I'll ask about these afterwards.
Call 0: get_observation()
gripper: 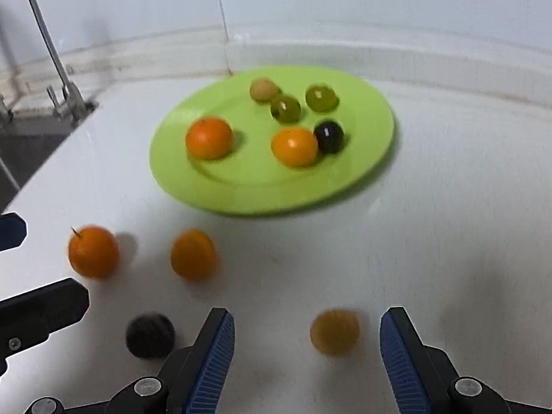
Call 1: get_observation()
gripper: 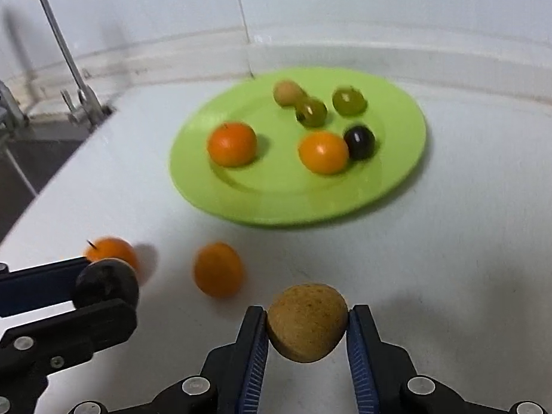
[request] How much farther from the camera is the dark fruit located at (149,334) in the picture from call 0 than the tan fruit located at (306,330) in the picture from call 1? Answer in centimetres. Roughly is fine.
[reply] 8
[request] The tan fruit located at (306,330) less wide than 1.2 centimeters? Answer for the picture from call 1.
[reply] No
